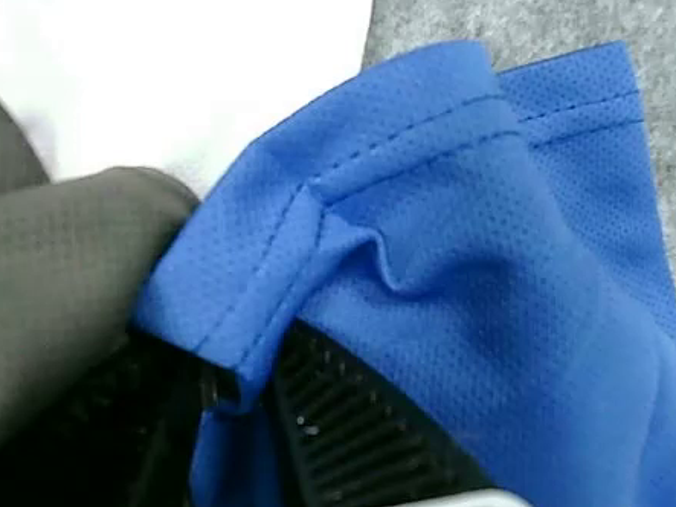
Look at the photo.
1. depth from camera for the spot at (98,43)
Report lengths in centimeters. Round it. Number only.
12
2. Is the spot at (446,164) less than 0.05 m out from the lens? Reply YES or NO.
NO.
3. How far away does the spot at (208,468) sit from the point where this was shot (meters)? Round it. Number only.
0.12
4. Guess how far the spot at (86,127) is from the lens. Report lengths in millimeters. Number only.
125
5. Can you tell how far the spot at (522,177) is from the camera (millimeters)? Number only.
126
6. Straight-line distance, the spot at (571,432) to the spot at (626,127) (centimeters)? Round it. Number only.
6
